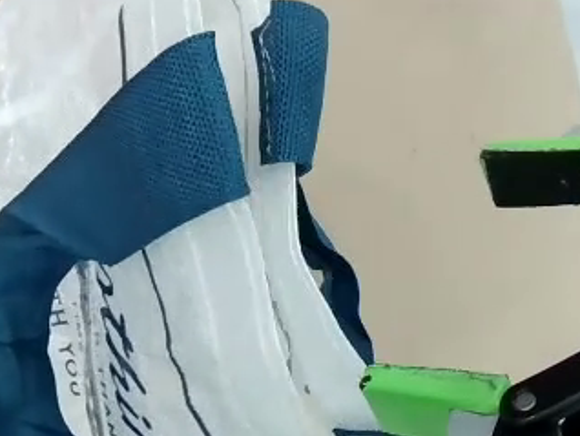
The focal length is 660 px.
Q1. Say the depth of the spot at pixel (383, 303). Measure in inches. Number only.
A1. 20.9

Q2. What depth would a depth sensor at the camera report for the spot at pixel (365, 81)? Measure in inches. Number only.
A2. 20.4

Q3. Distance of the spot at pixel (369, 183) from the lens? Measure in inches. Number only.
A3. 20.5

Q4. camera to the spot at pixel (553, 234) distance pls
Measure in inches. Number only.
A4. 26.4

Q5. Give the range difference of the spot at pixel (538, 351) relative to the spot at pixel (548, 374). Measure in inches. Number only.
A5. 21.2

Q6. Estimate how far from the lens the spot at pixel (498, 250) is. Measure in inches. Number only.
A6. 24.2

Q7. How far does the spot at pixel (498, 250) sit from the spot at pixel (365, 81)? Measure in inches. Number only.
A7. 8.6

